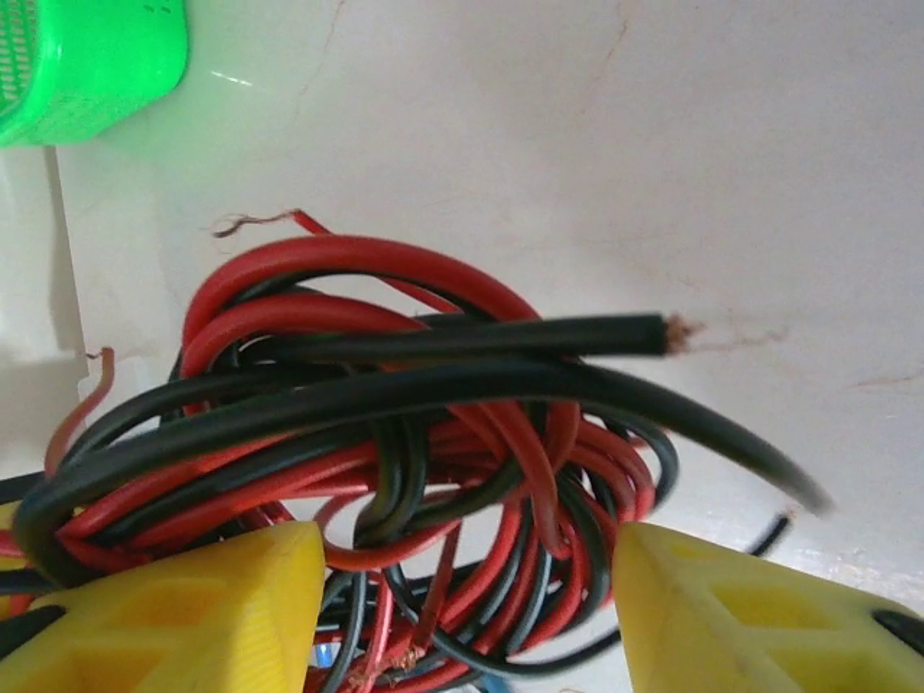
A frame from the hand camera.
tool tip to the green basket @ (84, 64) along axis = 11.0 inches
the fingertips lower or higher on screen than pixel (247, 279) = lower
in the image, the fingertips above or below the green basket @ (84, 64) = below
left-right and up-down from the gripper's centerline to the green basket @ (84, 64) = left: 8.4 inches; up: 2.8 inches
